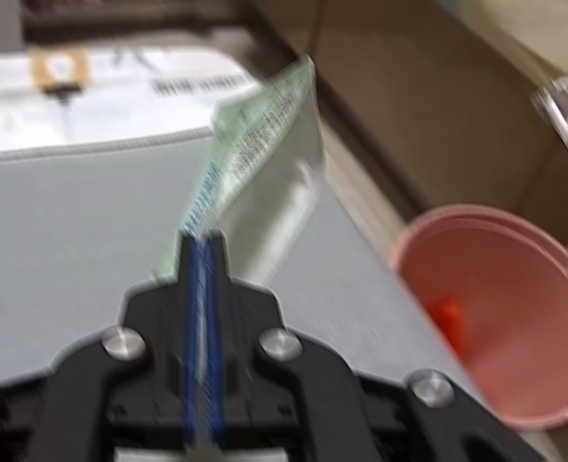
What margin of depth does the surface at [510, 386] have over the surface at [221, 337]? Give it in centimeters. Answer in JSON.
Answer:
{"answer_cm": 44.2}
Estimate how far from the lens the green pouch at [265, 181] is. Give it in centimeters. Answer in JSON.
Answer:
{"answer_cm": 14.8}
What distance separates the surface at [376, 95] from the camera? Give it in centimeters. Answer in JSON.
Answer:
{"answer_cm": 86.4}
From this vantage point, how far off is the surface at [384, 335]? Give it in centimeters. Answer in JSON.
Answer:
{"answer_cm": 32.4}
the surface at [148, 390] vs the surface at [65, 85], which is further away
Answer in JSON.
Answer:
{"answer": "surface at [65, 85]"}
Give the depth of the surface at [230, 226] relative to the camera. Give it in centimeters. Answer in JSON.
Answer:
{"answer_cm": 14.3}
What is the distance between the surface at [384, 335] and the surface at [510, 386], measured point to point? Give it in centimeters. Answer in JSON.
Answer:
{"answer_cm": 31.9}
